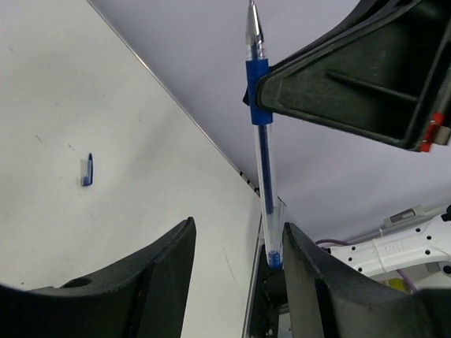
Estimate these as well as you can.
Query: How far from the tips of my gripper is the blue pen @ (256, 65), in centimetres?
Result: 7.6 cm.
